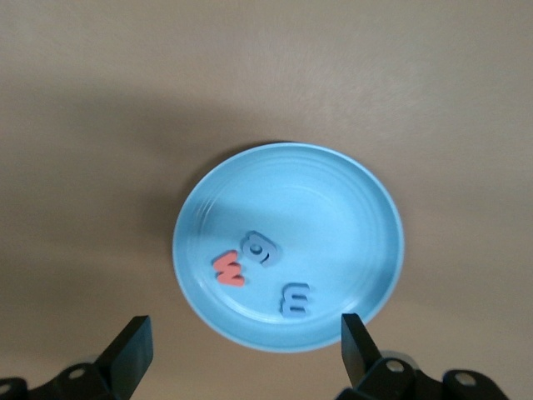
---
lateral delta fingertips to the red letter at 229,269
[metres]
left 0.023 meters
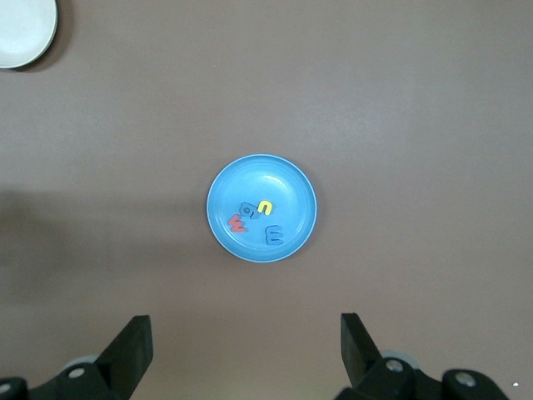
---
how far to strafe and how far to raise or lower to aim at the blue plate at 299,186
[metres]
right 0.071 meters, then up 0.038 meters
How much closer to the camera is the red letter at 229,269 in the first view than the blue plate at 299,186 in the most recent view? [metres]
0.289 meters
